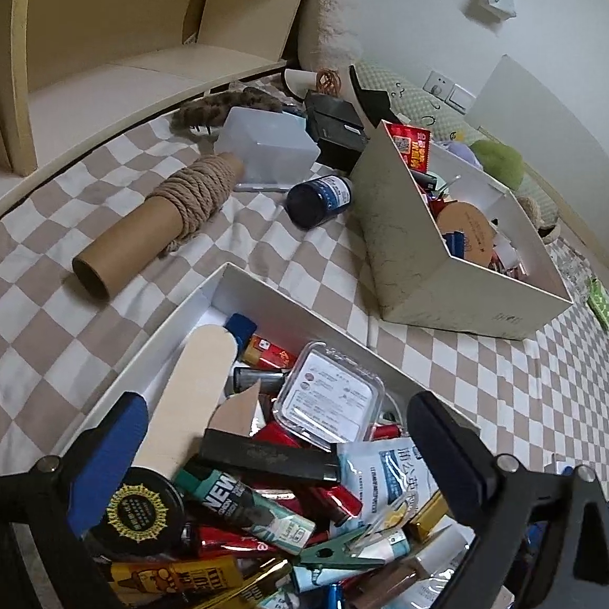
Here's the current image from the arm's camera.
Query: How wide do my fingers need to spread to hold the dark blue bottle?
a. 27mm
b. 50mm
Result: b. 50mm
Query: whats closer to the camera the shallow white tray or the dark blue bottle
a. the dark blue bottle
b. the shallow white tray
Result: b. the shallow white tray
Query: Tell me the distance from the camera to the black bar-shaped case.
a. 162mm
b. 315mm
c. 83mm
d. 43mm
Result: a. 162mm
